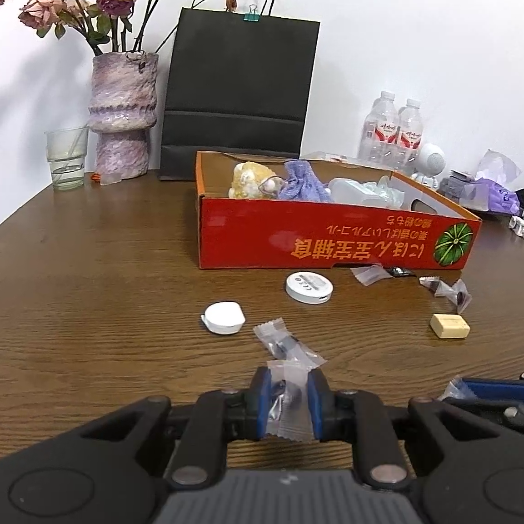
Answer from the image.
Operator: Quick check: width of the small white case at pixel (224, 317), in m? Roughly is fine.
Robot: Around 0.03 metres
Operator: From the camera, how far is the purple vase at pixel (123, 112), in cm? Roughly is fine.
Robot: Around 47 centimetres
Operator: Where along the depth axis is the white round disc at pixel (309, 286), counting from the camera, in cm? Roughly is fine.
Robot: Around 29 centimetres
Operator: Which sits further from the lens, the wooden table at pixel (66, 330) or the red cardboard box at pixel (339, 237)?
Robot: The red cardboard box
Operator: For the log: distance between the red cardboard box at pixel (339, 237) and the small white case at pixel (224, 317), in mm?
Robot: Around 150 millimetres
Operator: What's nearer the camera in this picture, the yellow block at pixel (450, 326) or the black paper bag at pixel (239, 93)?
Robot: The yellow block
